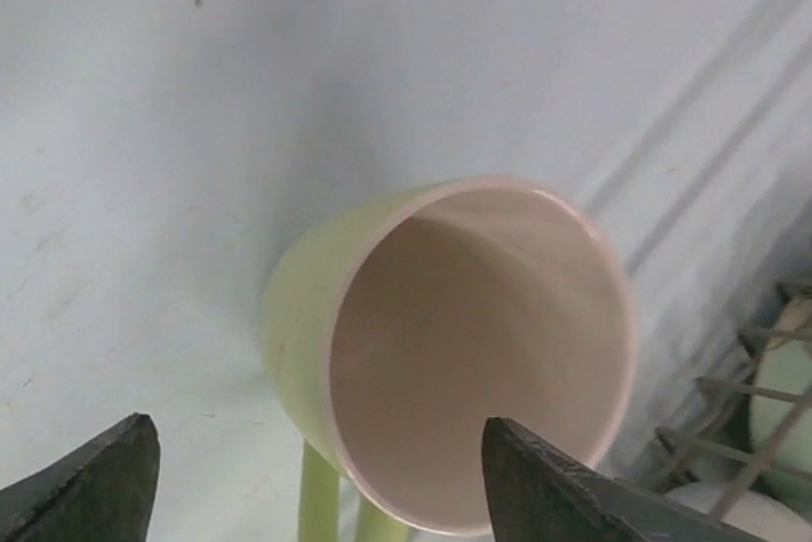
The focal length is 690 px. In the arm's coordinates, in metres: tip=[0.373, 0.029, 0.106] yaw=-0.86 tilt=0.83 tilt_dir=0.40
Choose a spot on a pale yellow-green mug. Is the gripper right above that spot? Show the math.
Pale yellow-green mug: pixel (457, 368)
Spot straight below the gripper: (313, 434)
Offset right in the picture: about 0.061 m
Offset up in the picture: about 0.007 m
Picture right, in the arm's axes = (cos(yaw), sin(yaw)) = (cos(-0.86), sin(-0.86)) = (0.652, -0.758)
Picture up, in the arm's axes = (-sin(yaw), cos(yaw)) = (0.758, 0.652)
Move = offset right * picture right + offset up * picture up = 0.061 * (0.652, -0.758) + 0.007 * (0.758, 0.652) = (0.045, -0.042) m
Goal = tip + move = (0.373, 0.029) + (0.045, -0.042) = (0.418, -0.013) m
Distance to move = sqrt(0.045^2 + (-0.042)^2) = 0.062 m
Lined up (within 0.02 m)? 0.062 >= 0.02, so no
